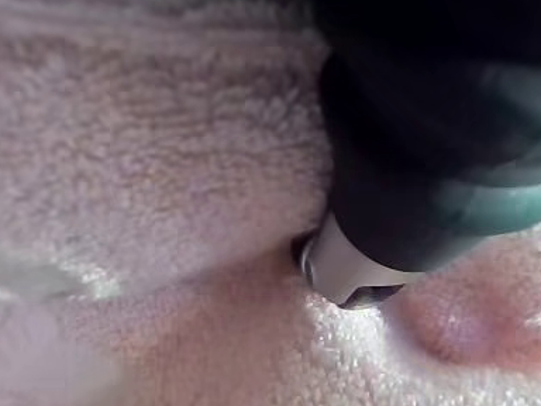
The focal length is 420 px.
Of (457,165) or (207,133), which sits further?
(207,133)

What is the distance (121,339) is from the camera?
11.6 centimetres

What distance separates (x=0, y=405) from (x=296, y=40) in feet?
0.411

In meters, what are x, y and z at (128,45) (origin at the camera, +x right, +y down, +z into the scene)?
(-0.027, -0.031, 0.091)

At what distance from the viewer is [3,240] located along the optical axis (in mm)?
110

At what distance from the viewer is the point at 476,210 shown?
0.218 ft

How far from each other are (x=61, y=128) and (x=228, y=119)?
34 millimetres

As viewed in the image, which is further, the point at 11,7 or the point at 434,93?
the point at 11,7

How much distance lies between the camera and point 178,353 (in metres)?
0.106

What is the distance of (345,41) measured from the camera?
0.209 ft

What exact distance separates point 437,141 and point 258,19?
45mm

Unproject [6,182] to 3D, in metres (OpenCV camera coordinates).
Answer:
(-0.055, -0.004, 0.103)

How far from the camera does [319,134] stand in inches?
3.44

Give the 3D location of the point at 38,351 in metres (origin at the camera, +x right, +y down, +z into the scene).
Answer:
(-0.061, 0.040, 0.127)

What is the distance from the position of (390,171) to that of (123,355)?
3.38 inches

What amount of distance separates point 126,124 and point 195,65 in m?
0.019

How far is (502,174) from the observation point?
0.060m

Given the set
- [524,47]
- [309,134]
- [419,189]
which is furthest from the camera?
[309,134]

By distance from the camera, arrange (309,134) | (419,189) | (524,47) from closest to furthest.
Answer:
(524,47) < (419,189) < (309,134)

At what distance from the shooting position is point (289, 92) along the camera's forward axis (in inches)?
3.48

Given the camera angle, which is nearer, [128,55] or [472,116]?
[472,116]

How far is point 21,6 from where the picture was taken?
0.090 m

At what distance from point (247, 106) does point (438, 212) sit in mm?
45
